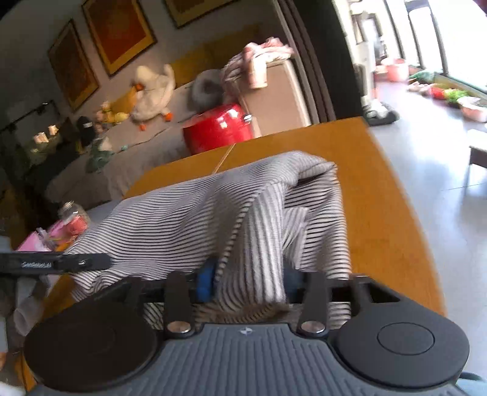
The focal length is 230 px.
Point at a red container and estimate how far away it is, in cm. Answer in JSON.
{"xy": [224, 125], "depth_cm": 74.6}
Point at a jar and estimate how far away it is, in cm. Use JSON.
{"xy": [73, 216], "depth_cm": 74.1}
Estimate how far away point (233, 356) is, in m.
0.05
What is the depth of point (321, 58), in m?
1.05
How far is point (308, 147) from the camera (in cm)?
33.0
